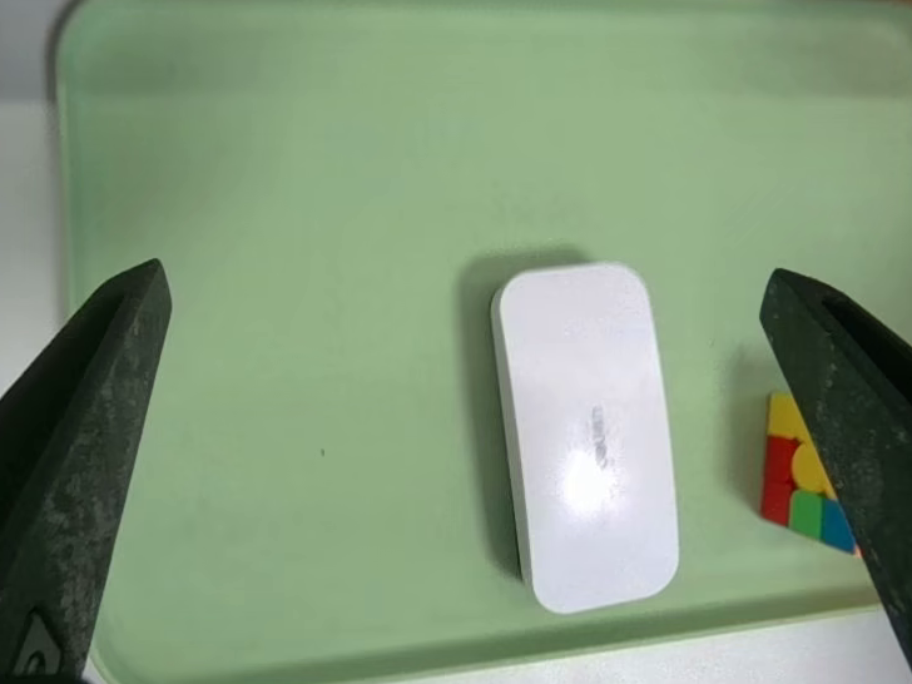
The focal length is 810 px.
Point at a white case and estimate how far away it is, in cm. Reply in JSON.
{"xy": [586, 434], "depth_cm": 30.0}
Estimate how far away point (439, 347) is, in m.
0.324
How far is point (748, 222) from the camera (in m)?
0.353
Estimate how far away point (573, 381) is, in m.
0.301
